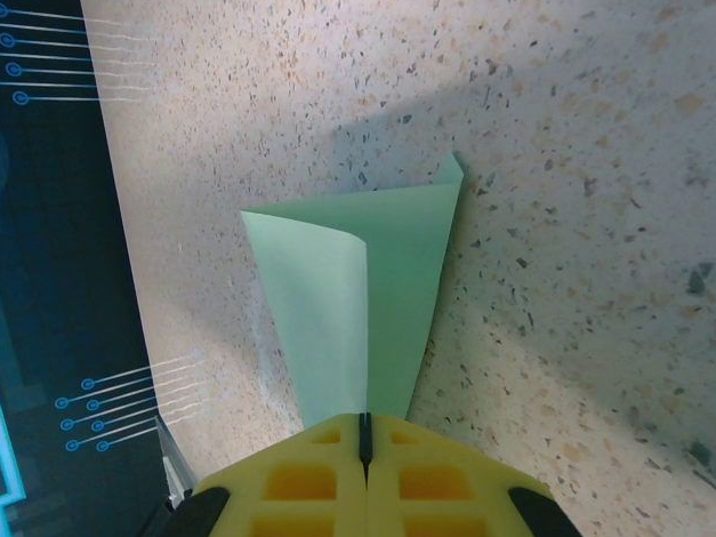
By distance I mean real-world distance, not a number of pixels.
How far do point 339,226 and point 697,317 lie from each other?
0.302ft

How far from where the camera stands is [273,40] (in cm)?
18.2

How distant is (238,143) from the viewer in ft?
0.77

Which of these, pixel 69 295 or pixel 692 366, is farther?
pixel 69 295

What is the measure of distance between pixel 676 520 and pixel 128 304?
77.9cm

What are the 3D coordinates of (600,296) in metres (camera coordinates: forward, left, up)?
(0.090, -0.049, -0.006)

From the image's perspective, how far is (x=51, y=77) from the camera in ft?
2.11

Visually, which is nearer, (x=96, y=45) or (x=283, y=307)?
(x=283, y=307)

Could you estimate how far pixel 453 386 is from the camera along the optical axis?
0.430ft

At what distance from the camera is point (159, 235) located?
0.45 m

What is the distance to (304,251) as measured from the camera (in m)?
0.16

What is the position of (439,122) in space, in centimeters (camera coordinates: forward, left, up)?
(11.7, -2.1, 3.8)

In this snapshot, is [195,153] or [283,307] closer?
[283,307]

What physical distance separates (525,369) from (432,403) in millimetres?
41

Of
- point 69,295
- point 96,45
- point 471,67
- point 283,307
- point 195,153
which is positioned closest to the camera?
point 471,67

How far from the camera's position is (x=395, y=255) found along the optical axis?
12.8cm

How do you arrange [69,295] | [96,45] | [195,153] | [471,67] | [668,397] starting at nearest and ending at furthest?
[668,397]
[471,67]
[195,153]
[96,45]
[69,295]

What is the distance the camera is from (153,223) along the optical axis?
1.516ft

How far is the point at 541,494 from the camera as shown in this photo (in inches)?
2.37

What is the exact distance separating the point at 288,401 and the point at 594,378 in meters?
0.18

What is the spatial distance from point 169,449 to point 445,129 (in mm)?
738

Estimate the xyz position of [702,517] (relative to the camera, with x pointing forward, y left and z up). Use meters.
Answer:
(0.081, -0.064, -0.046)

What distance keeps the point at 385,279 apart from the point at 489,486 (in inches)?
2.87
